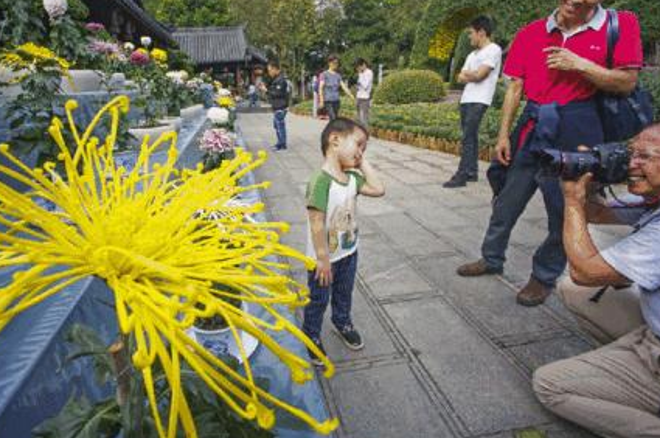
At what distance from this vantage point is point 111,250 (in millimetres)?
599

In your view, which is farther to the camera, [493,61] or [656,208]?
[493,61]

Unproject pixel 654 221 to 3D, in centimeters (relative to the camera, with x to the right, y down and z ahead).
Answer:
(129, -1, 178)

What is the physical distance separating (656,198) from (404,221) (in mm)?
2646

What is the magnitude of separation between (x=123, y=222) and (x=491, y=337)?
94.2 inches

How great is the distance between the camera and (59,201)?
0.65 metres

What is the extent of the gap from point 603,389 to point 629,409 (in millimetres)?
98

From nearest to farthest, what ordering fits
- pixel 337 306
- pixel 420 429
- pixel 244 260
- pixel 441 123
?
pixel 244 260, pixel 420 429, pixel 337 306, pixel 441 123

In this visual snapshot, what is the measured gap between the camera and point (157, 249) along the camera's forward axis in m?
0.67

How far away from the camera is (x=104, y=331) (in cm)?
149

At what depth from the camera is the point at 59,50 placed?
3.22 m

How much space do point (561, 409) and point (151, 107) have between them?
503 centimetres

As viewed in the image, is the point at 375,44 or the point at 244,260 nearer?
the point at 244,260

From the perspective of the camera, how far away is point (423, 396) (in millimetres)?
2081

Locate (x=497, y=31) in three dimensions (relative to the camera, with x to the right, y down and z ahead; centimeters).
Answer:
(708, -820, 1746)

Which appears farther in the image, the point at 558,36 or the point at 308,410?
the point at 558,36

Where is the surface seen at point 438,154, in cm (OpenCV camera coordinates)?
(212, -136, 824)

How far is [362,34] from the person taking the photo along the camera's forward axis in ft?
130

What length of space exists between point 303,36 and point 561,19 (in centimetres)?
2833

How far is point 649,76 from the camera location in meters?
8.08

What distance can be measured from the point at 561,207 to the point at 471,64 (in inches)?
118

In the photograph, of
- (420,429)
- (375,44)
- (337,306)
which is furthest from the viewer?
(375,44)

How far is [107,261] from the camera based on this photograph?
625 millimetres
